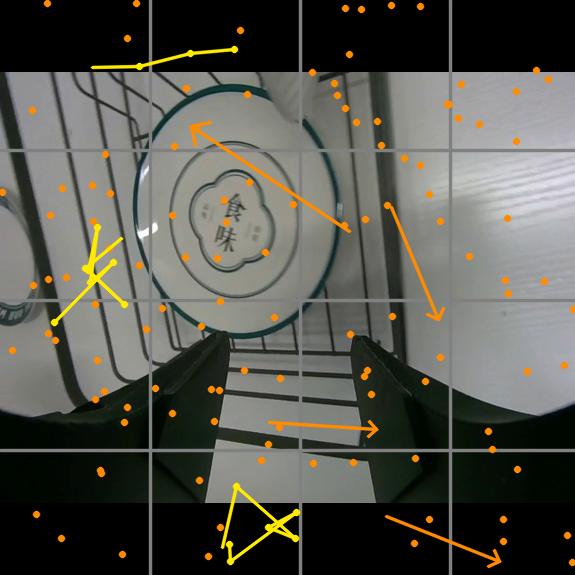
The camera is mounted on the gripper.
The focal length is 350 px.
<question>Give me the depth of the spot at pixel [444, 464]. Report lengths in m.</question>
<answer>around 0.060 metres</answer>
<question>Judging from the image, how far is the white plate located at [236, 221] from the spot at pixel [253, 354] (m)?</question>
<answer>around 0.119 metres</answer>
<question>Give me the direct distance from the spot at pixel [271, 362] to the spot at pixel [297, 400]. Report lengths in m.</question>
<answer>around 0.041 metres</answer>
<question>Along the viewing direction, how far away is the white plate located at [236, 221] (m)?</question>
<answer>around 0.297 metres</answer>
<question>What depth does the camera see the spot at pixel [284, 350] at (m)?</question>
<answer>around 0.306 metres</answer>
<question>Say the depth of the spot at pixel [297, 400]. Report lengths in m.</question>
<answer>around 0.309 metres</answer>
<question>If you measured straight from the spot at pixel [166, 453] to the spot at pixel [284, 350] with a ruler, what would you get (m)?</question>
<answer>around 0.231 metres</answer>
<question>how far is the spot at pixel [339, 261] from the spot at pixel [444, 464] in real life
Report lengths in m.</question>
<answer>around 0.216 metres</answer>
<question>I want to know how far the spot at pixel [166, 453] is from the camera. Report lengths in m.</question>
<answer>around 0.076 metres</answer>
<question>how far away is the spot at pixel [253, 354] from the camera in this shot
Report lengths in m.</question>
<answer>around 0.320 metres</answer>
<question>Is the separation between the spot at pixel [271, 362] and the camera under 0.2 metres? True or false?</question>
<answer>false</answer>
